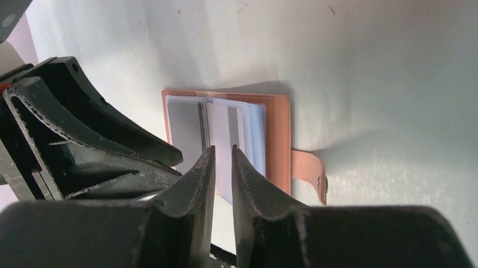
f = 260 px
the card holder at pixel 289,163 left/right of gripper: right
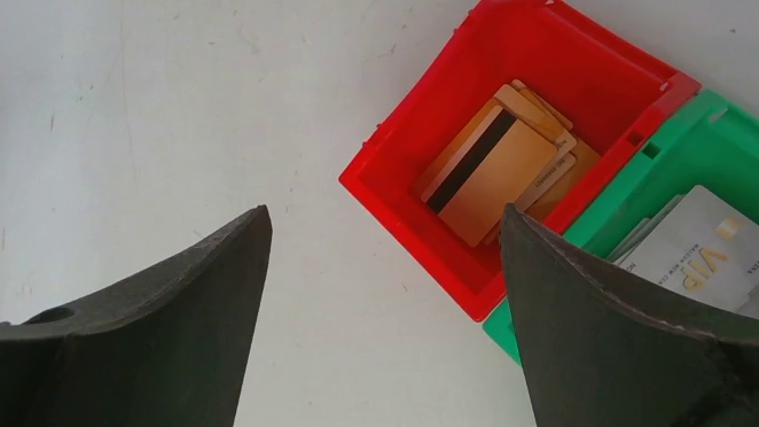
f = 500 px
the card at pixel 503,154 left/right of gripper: right
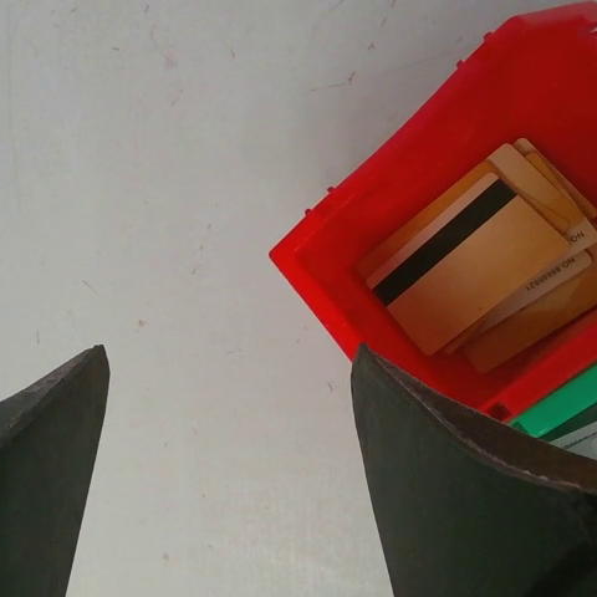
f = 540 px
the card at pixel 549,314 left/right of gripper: right
